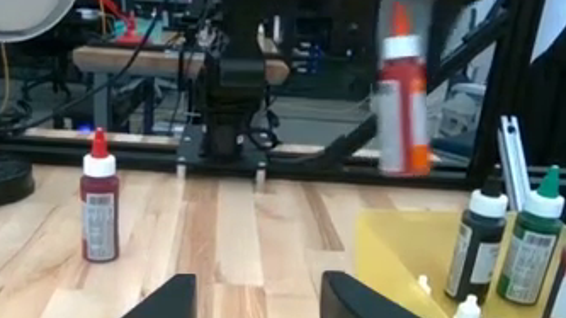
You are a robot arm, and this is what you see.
Once the picture is given a quarter turn to the left, is the orange-capped food colouring bottle at (x=400, y=97) positioned higher or lower than the white cap at (x=486, y=206)? lower
In a mirrored copy of this image, which would be further left, the white cap at (x=486, y=206) or the dark red bottle at (x=101, y=172)? the white cap
Loading items starting from the right side of the image, is the dark red bottle at (x=101, y=172) loaded after or before the orange-capped food colouring bottle at (x=400, y=97)? after
